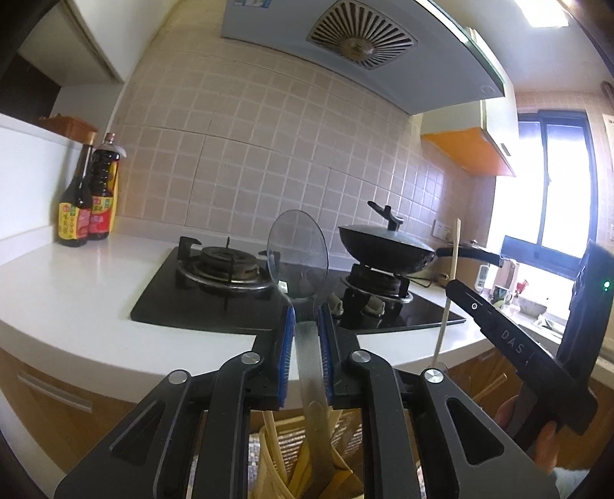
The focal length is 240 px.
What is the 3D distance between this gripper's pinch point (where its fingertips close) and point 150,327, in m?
0.216

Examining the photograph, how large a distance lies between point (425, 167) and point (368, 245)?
2.407 ft

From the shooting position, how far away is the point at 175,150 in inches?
24.12

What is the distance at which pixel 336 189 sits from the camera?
2.812 feet

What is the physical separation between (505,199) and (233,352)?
5.406 feet

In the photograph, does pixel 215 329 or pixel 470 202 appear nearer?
pixel 215 329

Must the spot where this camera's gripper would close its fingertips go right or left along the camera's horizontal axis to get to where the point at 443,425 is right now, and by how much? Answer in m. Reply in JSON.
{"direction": "right", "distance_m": 0.039}

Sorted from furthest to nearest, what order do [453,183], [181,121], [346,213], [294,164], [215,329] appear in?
1. [453,183]
2. [346,213]
3. [294,164]
4. [181,121]
5. [215,329]

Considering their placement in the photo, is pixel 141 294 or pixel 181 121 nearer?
pixel 141 294

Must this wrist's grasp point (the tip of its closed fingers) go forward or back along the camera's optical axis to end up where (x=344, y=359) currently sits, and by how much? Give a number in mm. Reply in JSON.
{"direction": "back", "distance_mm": 49}

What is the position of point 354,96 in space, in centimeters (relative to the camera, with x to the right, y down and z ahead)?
(19.3, -64.2, 78.6)

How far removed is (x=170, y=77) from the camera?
1.722 feet

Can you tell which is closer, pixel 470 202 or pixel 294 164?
pixel 294 164

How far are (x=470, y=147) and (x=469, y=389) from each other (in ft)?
3.388

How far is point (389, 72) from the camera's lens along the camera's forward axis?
65.4 cm

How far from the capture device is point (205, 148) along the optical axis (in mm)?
651

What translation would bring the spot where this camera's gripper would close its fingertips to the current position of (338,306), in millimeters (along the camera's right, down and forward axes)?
(53, 54, 262)

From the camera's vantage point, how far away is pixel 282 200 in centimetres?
79.1

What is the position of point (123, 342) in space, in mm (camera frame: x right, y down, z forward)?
(-195, 93, 181)

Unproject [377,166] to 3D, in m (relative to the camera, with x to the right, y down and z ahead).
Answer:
(0.290, -0.364, 0.899)

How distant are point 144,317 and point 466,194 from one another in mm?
1574

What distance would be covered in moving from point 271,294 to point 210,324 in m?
0.176

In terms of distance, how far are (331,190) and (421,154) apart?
1.783 feet

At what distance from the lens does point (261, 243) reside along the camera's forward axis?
79.0 cm

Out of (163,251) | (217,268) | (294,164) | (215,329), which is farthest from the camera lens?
(294,164)

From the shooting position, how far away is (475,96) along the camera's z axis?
0.553 m

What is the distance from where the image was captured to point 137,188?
591mm
